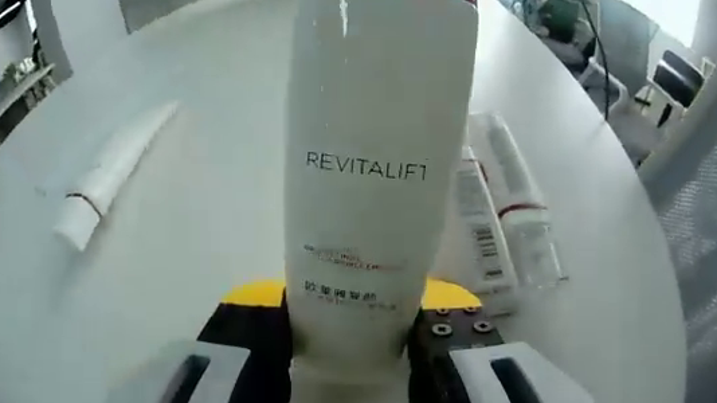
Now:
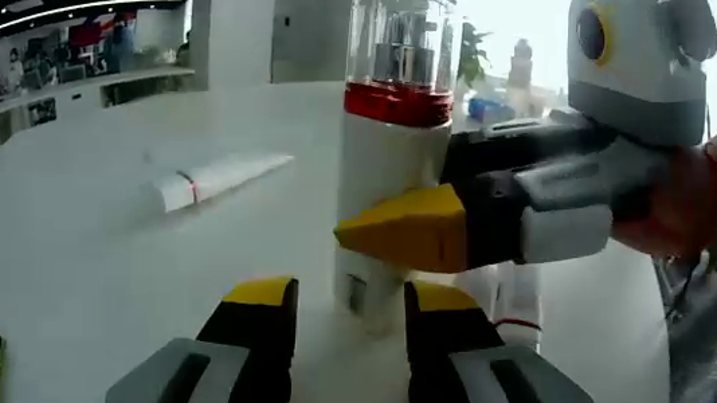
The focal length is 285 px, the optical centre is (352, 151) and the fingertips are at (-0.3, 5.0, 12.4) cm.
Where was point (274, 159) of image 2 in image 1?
[159, 115]
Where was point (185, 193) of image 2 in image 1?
[88, 217]
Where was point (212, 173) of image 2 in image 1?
[104, 173]
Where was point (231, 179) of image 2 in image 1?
[124, 166]
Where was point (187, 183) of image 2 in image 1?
[84, 202]
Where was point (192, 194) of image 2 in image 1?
[94, 211]
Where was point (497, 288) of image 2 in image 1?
[482, 172]
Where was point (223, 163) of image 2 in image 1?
[111, 153]
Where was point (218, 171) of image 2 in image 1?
[109, 167]
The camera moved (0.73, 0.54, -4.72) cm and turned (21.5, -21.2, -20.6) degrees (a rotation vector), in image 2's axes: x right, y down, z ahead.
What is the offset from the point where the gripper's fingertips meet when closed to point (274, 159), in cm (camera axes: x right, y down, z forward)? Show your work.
In image 1: (159, 115)
Lens distortion: too large to triangulate
Depth by eye ≈ 34.6 cm
Right of the camera ≈ -9.8 cm
Down from the camera ≈ 1.0 cm
From the fingertips = (right, down, depth) - fingertips = (-9.8, 1.0, 34.6) - (-0.3, 5.0, 12.4) = (-9.5, -4.0, 22.2) cm
Is that point where the fingertips would close? no
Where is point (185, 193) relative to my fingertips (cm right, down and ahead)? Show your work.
In image 1: (88, 217)
Lens distortion: too large to triangulate
Depth by eye ≈ 22.1 cm
Right of the camera ≈ -15.0 cm
Down from the camera ≈ 3.8 cm
From the fingertips = (right, down, depth) - fingertips = (-15.0, 3.8, 22.1) - (-0.3, 5.0, 12.4) = (-14.7, -1.2, 9.7) cm
Is that point where the fingertips would close? no
